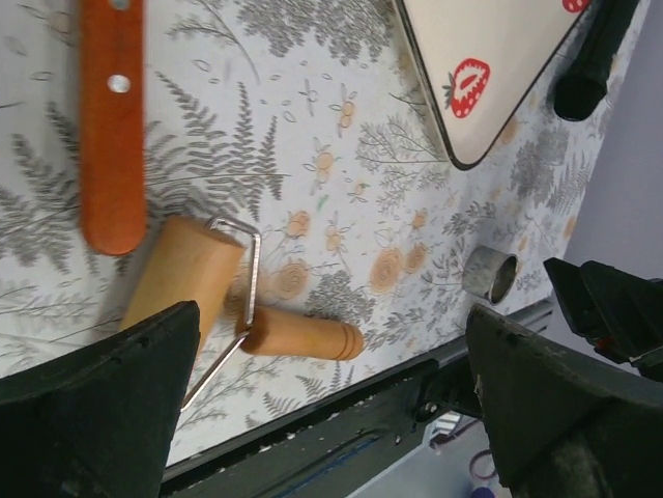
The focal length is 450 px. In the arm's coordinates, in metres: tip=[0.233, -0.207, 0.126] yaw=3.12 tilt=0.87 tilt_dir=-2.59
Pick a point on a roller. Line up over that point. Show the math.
Roller: at (191, 269)
Going straight down, the gripper lands at: (201, 239)
Offset right in the picture ≈ -0.007 m
Offset up in the picture ≈ -0.012 m
Picture right, in the arm's axes = (cos(yaw), sin(yaw)) = (cos(3.12), sin(3.12)) = (-1.000, 0.022)
Picture up, in the arm's axes = (-sin(yaw), cos(yaw)) = (-0.022, -1.000)
Move = offset right × picture right + offset up × picture up = -0.007 × (-1.000, 0.022) + (-0.012) × (-0.022, -1.000) = (0.007, 0.012) m
Target = tip + move = (0.233, -0.207) + (0.007, 0.012) = (0.240, -0.195) m
Distance to move = √(0.007² + 0.012²) = 0.014 m
Lined up to begin with (within 0.02 m)? 0.014 < 0.02, so yes
